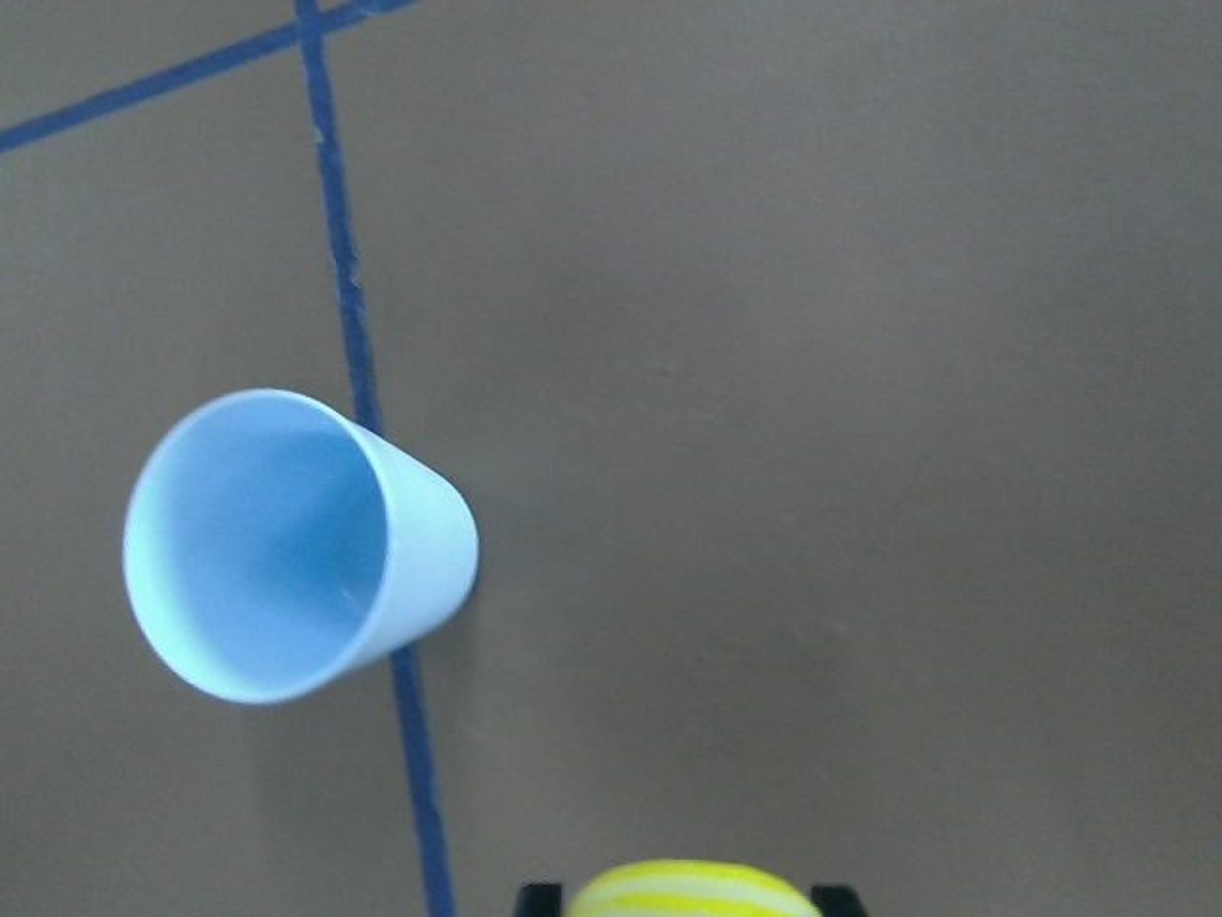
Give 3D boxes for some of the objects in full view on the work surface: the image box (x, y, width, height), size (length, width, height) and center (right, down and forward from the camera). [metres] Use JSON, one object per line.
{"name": "light blue plastic cup", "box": [124, 390, 353, 313], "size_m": [0.078, 0.073, 0.084], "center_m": [-0.082, 0.027, 0.268]}

